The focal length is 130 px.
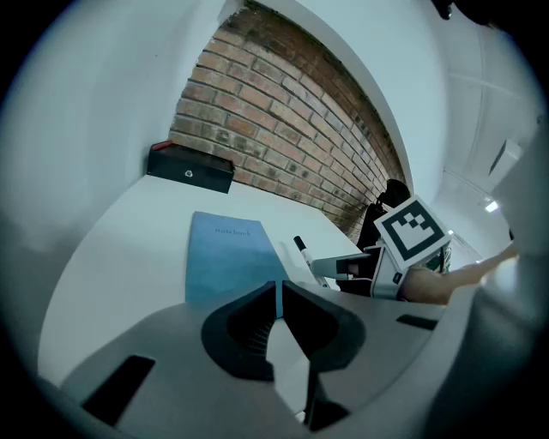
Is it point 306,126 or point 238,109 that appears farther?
point 306,126

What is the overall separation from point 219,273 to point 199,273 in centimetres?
2.6

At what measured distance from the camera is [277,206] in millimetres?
494

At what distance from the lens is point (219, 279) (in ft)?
0.49

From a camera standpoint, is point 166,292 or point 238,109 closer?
point 166,292

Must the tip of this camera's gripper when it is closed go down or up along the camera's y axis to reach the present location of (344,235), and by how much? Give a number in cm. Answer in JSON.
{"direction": "down", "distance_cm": 3.2}

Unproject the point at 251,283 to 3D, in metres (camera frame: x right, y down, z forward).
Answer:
(-0.035, 0.091, 0.168)

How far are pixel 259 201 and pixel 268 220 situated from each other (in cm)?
11.0

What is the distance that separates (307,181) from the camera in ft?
2.10

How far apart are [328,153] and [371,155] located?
1.318 ft

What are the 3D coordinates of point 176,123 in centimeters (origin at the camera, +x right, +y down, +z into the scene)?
(-33.2, -31.3, 30.9)

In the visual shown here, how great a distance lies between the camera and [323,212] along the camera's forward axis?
0.83 meters

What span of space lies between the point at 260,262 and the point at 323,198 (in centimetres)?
66.0

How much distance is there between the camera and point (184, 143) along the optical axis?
1.167 feet

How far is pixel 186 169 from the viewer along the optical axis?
295 millimetres

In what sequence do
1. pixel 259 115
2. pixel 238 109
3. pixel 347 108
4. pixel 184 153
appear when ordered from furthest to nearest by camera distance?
pixel 347 108
pixel 259 115
pixel 238 109
pixel 184 153

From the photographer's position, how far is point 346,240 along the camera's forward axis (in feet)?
1.79

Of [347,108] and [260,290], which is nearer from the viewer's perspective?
[260,290]

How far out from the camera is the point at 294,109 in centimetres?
42.2

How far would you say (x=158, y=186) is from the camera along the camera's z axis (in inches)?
9.66

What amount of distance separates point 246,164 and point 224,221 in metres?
0.32

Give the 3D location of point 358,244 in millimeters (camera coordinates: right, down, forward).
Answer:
(741, 243, 1059)

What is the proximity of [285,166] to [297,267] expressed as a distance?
0.44 m

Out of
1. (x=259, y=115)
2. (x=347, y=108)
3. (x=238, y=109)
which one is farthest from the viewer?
(x=347, y=108)

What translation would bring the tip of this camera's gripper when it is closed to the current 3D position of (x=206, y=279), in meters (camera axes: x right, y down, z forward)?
(-0.096, 0.024, 0.032)

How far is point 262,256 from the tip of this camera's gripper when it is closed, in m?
0.12

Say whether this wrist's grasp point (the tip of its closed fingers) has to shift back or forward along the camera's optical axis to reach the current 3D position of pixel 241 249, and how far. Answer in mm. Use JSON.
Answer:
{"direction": "forward", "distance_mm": 103}
